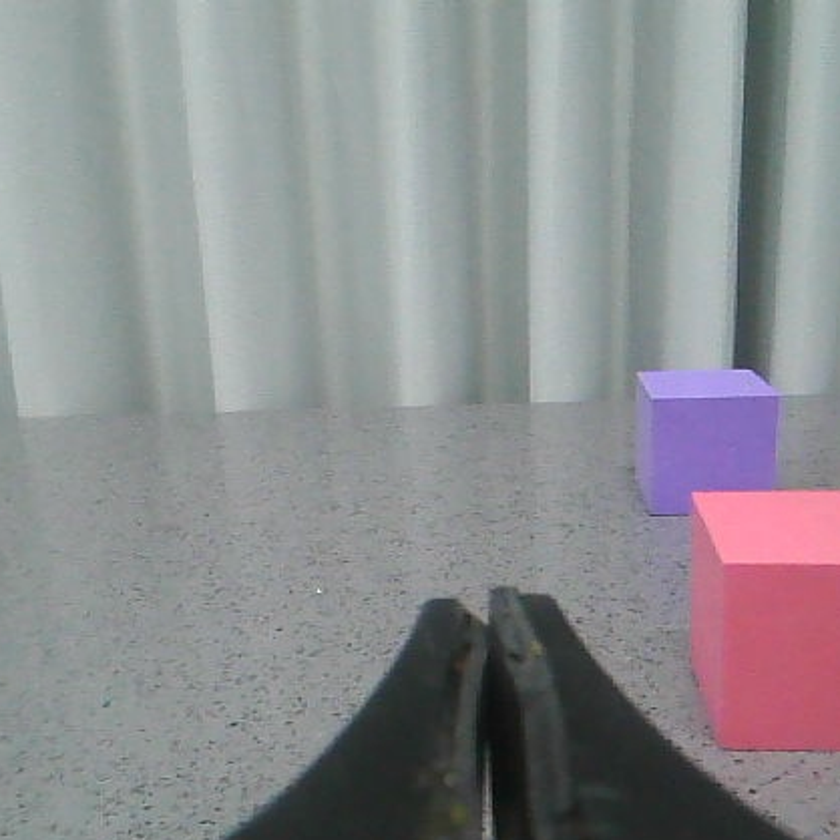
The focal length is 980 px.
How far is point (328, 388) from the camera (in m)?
0.748
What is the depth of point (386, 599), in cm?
40.5
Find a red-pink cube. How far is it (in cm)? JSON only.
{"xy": [814, 583], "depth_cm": 28.0}
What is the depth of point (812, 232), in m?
0.686
